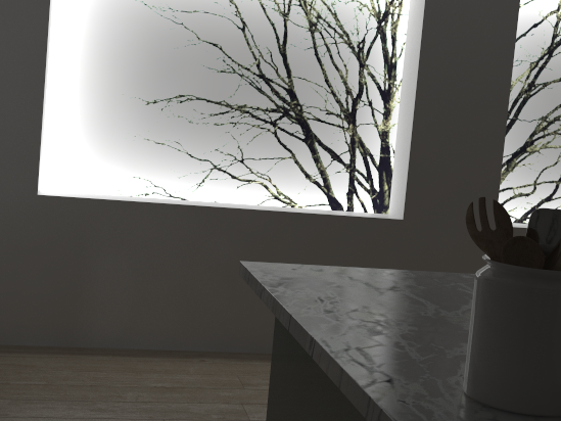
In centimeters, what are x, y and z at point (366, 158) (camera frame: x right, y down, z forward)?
(46, -27, 480)

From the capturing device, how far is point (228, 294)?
4.31 meters

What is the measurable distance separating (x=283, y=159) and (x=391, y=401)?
3.46 meters

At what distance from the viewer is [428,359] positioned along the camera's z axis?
1.56 m

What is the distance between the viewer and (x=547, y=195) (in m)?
5.04

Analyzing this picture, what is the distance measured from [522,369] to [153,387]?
2.58 meters

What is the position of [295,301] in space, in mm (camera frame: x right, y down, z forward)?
(33, 198, 1961)

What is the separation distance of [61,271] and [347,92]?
1.73 meters

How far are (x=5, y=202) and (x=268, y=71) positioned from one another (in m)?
1.47

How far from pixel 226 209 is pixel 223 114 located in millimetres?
603

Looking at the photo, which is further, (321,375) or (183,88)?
(183,88)

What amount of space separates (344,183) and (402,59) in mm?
721

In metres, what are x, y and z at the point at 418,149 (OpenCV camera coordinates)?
(0.68, -0.30, 4.43)

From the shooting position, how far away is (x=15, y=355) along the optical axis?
3.96 m

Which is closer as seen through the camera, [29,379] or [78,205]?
[29,379]

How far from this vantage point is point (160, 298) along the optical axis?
4.25m

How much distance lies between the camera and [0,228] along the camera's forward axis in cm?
407

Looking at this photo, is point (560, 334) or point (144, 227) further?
point (144, 227)

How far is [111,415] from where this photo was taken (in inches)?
130

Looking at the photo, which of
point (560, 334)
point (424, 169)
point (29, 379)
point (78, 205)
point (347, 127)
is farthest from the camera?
point (347, 127)

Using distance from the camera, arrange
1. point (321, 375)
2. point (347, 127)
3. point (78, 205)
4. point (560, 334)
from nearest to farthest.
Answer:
point (560, 334), point (321, 375), point (78, 205), point (347, 127)

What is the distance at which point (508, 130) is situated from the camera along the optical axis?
4951 millimetres

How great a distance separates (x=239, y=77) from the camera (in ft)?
15.1
